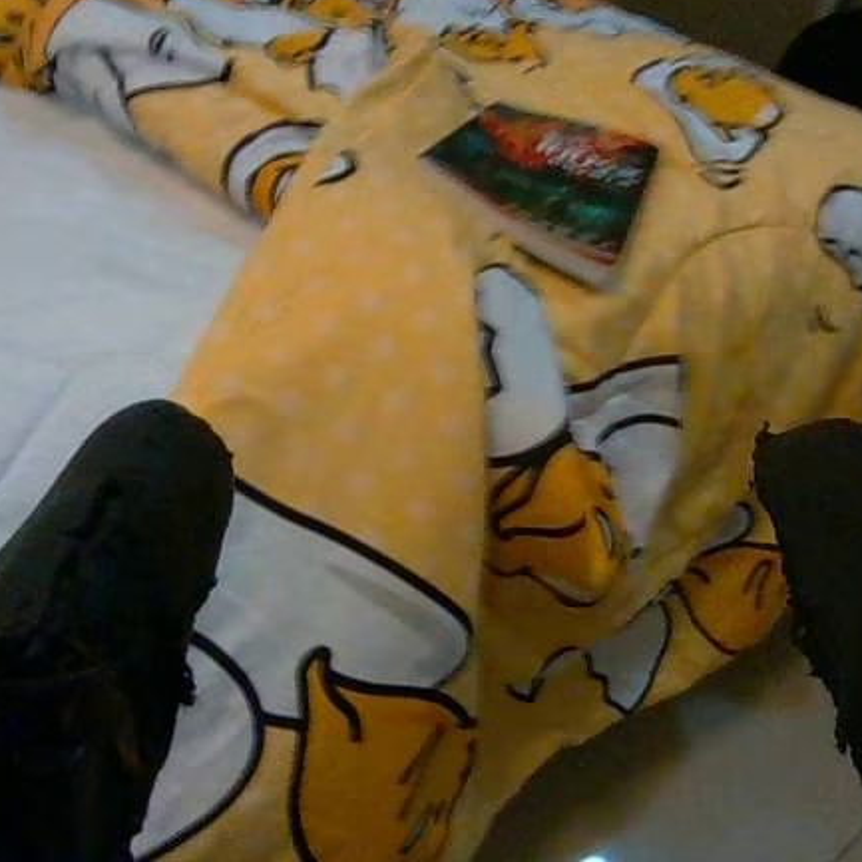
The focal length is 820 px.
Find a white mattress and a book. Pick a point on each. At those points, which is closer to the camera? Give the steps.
White mattress: pixel (12, 275), depth ≈ 44.8 cm
Book: pixel (566, 184), depth ≈ 55.1 cm
Comparison: 44.8 < 55.1
Closer to the camera: white mattress
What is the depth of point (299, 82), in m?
0.57
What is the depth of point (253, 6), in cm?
68.7
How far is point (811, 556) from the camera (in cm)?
9.0
